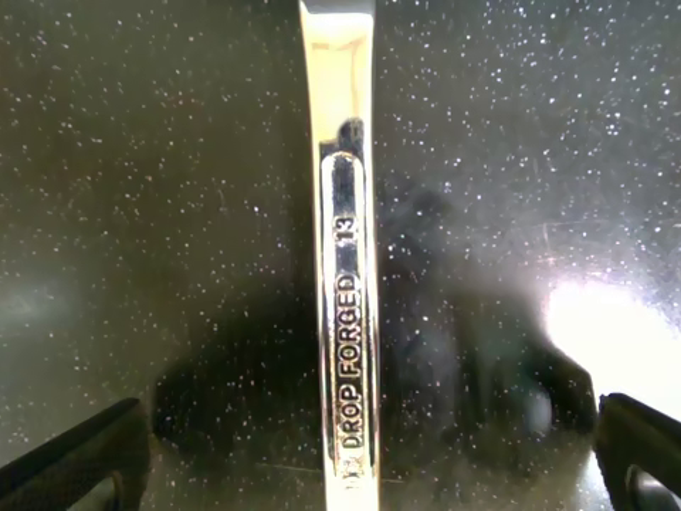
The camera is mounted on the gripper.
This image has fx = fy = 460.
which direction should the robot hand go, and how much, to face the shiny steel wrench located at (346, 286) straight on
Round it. 0 cm to the left and 3 cm up.
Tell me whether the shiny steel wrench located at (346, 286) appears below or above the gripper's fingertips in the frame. Above.
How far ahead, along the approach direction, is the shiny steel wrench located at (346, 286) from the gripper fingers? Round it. 1 cm.
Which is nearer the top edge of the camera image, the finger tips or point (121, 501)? The finger tips.
